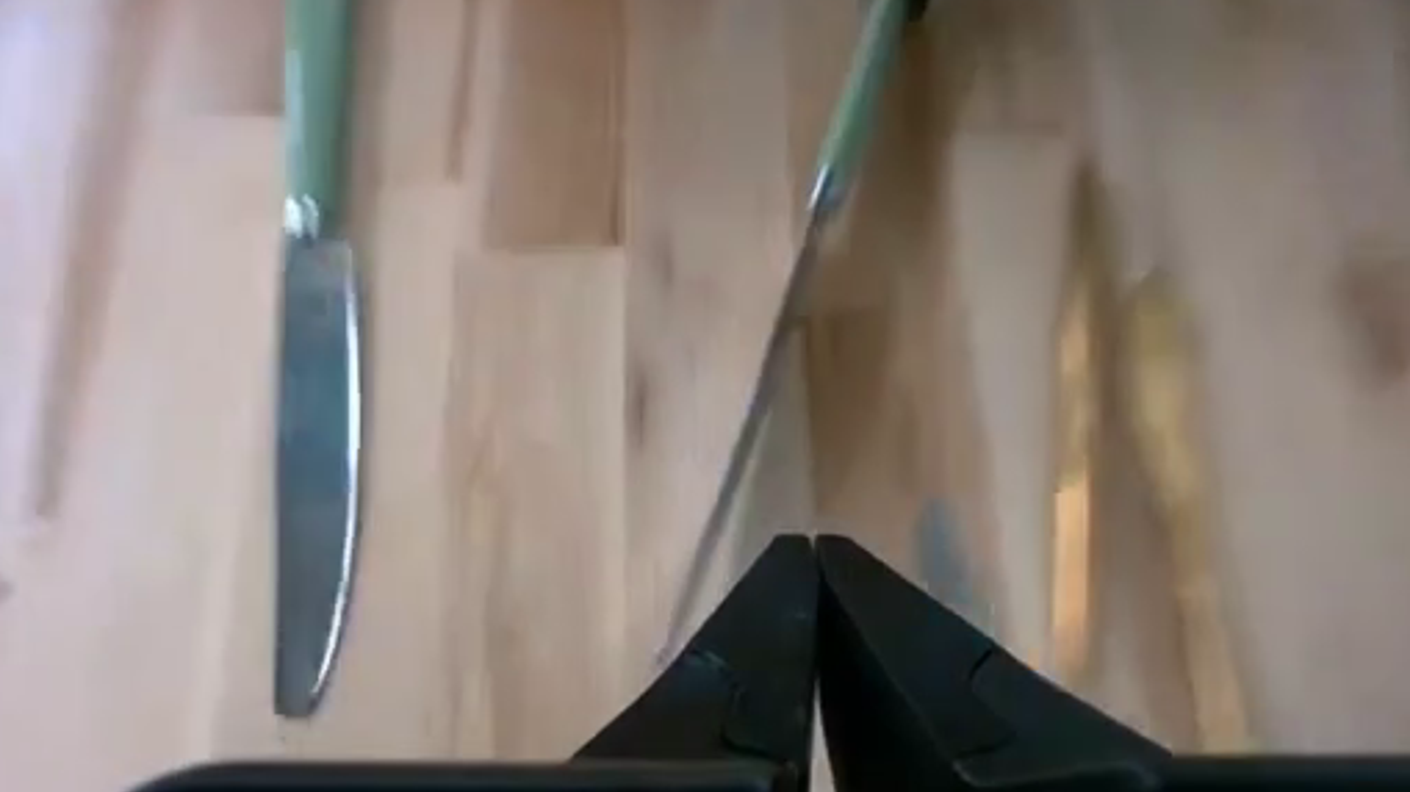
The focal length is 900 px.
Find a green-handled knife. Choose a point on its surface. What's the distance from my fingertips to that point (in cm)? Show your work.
Where the fingertips would meet: pixel (817, 579), depth ≈ 11.0 cm
Green-handled knife: pixel (319, 303), depth ≈ 23.2 cm
Forward = object depth − fingertip depth = 23.2 − 11.0 = 12.2 cm
Right of the fingertips ≈ -11.7 cm
Down from the fingertips ≈ -5.0 cm
Total distance = √(forward² + right² + down²) = √(12.2² + (-11.7)² + (-5.0)²) = 17.6 cm
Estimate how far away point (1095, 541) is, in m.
0.216
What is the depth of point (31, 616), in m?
0.205
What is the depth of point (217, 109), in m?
0.250
